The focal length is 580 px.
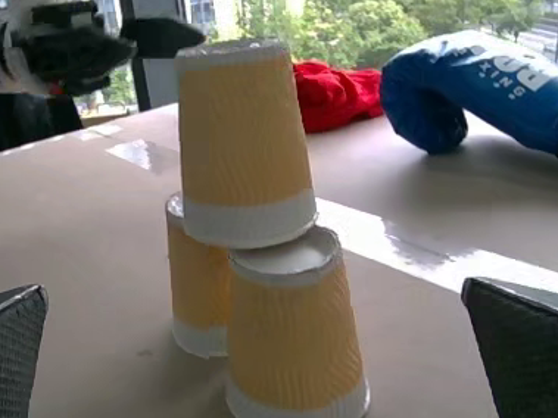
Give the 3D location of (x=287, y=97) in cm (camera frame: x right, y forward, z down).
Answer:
(0.3, 25.2, -4.7)

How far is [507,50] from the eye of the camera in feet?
1.798

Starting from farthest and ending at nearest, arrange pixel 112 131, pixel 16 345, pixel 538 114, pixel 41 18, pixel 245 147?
pixel 112 131 > pixel 538 114 > pixel 41 18 > pixel 245 147 > pixel 16 345

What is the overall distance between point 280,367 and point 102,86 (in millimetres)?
259

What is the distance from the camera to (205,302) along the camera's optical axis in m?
0.317

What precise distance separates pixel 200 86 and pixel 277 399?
0.143 meters

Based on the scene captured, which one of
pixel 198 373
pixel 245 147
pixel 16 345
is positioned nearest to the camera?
pixel 16 345

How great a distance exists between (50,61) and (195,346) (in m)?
0.217

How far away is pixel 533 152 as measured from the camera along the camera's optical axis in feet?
1.864

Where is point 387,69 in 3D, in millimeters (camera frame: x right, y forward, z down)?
(101, 572, -131)

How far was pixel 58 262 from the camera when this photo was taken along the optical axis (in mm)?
455

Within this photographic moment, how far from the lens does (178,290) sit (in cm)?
32.7

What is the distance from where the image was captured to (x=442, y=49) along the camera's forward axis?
54.9 cm

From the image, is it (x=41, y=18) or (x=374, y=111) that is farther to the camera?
(x=374, y=111)

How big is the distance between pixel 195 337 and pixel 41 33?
0.228 metres

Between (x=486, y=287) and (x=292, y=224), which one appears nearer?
(x=486, y=287)

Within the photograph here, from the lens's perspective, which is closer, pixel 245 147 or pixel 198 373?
pixel 245 147

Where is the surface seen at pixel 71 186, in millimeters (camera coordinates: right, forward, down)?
(-236, 637, -26)

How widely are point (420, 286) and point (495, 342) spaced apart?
0.917 ft

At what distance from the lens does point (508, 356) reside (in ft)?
0.302

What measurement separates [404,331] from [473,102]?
0.908ft

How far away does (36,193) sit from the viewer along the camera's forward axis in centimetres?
62.3

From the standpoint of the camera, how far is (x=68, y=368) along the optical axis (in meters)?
0.321
